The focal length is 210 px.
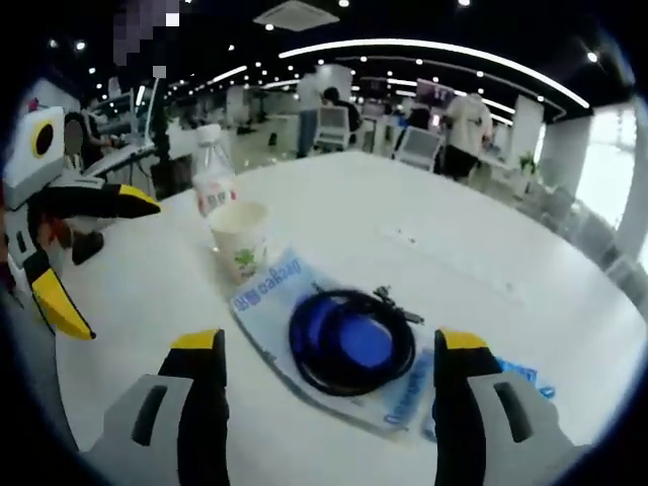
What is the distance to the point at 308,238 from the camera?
330 mm

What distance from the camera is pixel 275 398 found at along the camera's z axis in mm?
137

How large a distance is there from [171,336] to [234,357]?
7.7 cm

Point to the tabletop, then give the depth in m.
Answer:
(486, 263), 0.308 m

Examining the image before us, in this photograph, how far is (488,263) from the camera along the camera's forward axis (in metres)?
0.309

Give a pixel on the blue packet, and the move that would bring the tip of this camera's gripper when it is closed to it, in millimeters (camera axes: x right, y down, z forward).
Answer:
[265, 289], offset (-79, -2, 93)

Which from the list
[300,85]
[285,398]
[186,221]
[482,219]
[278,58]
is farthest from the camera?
[278,58]

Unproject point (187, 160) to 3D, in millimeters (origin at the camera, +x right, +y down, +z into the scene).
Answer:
(-1168, -654, 1425)

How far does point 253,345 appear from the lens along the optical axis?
0.177 metres

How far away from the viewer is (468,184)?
2.137 metres

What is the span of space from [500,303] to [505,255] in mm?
166

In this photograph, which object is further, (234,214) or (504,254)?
(504,254)

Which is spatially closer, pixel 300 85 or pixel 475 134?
pixel 475 134

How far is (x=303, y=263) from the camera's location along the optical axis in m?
0.255

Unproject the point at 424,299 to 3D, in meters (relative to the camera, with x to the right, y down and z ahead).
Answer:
(0.120, 0.075, 0.241)

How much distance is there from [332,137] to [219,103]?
12.675 feet

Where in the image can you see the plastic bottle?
(214,180)

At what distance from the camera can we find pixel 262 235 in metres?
0.223

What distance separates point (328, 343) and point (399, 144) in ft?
7.394

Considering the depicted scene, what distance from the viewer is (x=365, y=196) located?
1.608 ft

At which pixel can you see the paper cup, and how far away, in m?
[241, 239], 0.204 m
